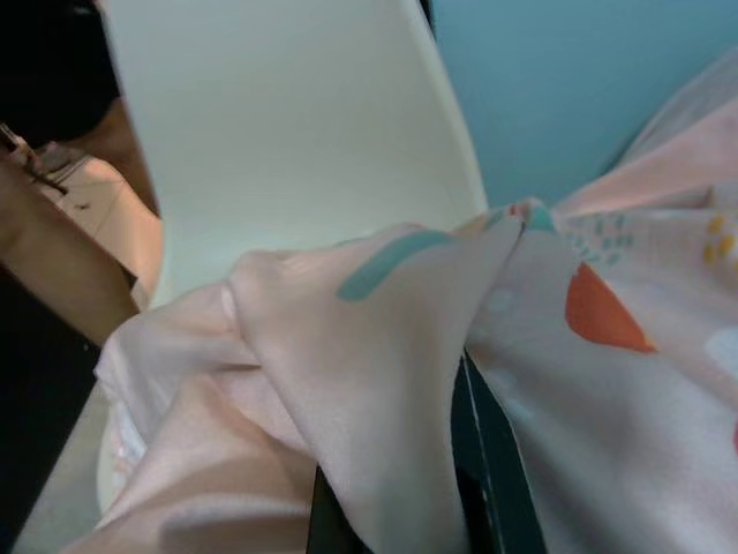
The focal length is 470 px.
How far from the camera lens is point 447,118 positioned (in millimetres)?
426

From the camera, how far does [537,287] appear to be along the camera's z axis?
0.337 ft

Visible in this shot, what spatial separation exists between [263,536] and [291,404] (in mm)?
27

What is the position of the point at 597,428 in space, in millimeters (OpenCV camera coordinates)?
(40, 28, 85)

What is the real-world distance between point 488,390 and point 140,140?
54.4 cm

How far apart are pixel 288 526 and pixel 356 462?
30 millimetres

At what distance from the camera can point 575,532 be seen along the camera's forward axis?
0.077 metres

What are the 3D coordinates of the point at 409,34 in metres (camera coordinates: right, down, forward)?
(0.028, -0.201, 0.393)

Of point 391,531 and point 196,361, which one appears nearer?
point 391,531

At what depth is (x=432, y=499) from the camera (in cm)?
6.3

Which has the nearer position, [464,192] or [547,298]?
[547,298]

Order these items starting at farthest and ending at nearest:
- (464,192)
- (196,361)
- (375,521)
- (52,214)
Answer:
(52,214) → (464,192) → (196,361) → (375,521)

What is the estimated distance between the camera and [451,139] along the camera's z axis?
436 mm

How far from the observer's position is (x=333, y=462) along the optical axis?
6.3 centimetres

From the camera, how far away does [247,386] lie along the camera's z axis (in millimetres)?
113

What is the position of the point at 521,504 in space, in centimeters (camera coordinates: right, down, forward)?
(1.9, 3.0, 6.1)

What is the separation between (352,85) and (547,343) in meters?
0.393

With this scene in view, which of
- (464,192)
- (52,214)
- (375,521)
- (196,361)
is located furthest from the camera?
(52,214)

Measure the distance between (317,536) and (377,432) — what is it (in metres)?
0.015

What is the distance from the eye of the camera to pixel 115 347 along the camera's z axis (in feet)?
0.534

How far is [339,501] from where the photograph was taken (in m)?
0.061
